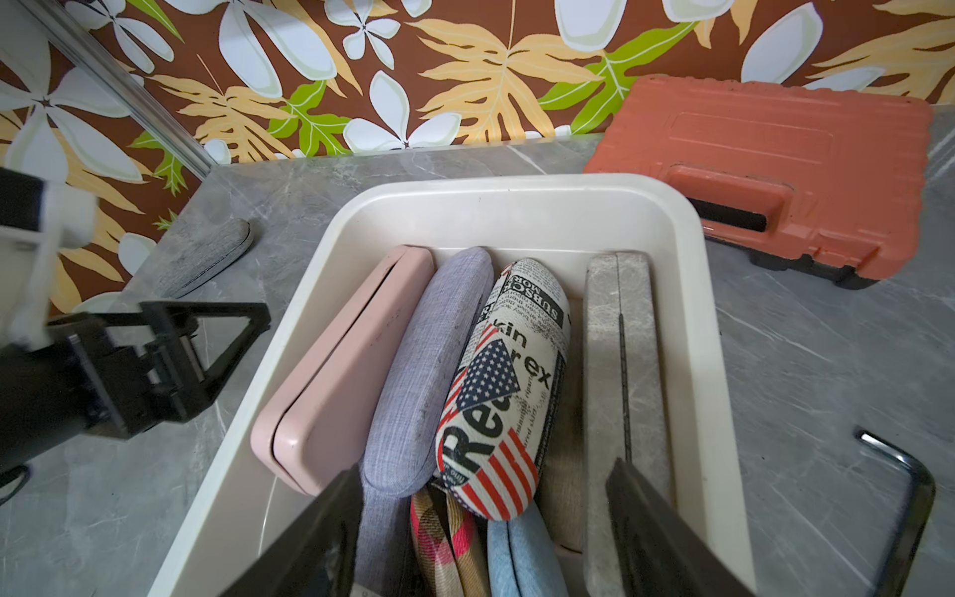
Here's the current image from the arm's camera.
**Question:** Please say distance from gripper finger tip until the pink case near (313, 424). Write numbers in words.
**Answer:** eleven centimetres

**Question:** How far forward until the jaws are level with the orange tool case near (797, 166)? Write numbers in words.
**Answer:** twenty-six centimetres

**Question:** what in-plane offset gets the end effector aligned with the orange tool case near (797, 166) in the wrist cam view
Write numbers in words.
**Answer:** right by twenty-nine centimetres / up by five centimetres

